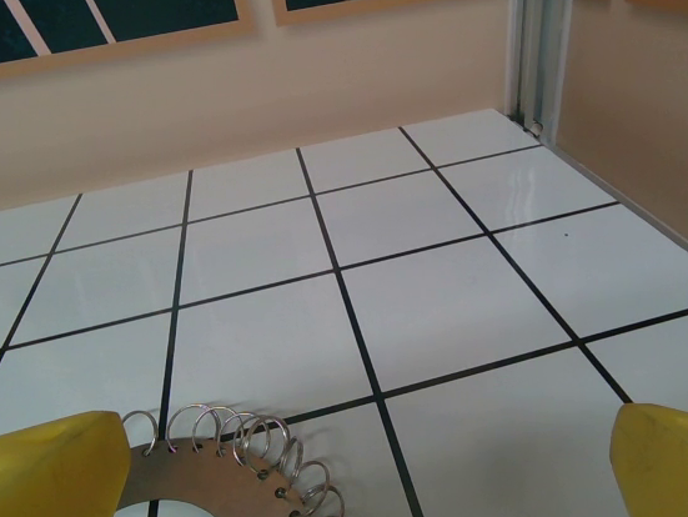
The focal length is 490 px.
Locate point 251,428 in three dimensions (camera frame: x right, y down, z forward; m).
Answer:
(-0.041, 0.075, 0.220)

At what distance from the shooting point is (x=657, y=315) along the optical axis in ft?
0.784

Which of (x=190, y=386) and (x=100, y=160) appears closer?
(x=190, y=386)

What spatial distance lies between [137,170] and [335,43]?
22.0 centimetres

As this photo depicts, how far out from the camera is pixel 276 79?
1.495 feet

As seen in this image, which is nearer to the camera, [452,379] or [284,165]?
[452,379]

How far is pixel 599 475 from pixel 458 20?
0.413m

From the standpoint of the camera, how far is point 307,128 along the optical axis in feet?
1.581

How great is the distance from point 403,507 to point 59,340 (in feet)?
0.720

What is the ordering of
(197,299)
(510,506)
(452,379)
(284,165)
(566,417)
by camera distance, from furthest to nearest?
(284,165), (197,299), (452,379), (566,417), (510,506)

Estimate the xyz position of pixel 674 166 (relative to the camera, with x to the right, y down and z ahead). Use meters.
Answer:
(0.238, -0.066, 0.346)

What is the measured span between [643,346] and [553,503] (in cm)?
9.4

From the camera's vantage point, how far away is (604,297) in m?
0.254

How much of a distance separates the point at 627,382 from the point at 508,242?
114mm

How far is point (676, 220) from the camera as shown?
34.9 cm

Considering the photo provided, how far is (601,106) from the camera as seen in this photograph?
1.364 feet

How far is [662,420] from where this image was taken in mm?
79

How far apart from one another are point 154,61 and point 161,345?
0.276 meters

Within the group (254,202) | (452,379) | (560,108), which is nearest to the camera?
(452,379)

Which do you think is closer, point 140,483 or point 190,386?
point 140,483

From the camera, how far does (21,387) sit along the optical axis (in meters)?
0.262

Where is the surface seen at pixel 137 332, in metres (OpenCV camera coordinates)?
(-0.117, 0.042, 0.283)

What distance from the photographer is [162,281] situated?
32.0 cm
